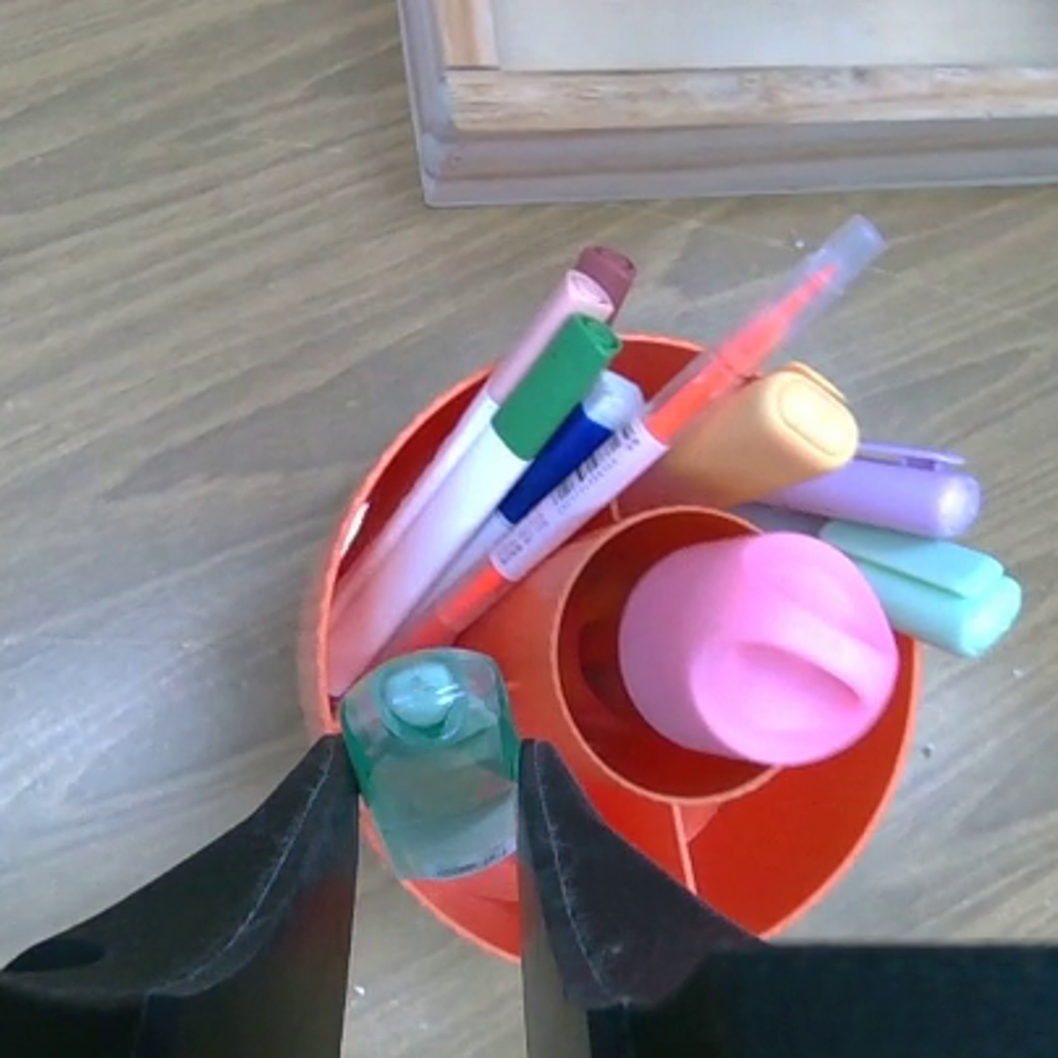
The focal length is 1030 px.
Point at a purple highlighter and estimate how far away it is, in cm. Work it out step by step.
Location: (904, 491)
Opposite edges: (866, 525), (882, 445)
Span in pixels = √((882 - 866)² + (525 - 445)²) = 82 px
Physical span ≈ 1.8 cm
Distance = focal length × physical span / span in pixels = 1030 × 1.8 / 82 = 22.6 cm
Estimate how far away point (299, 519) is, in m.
0.31
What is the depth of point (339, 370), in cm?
31.7
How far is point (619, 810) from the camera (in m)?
0.23
